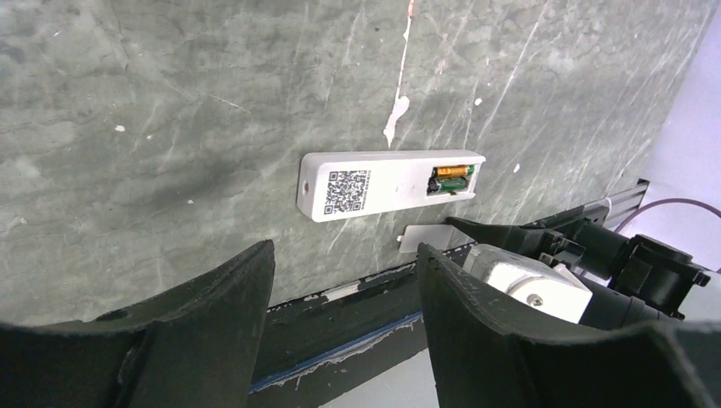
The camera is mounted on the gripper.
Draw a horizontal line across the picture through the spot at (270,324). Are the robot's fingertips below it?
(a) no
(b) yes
a
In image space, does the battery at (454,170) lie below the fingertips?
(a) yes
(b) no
b
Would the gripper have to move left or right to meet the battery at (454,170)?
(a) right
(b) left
a
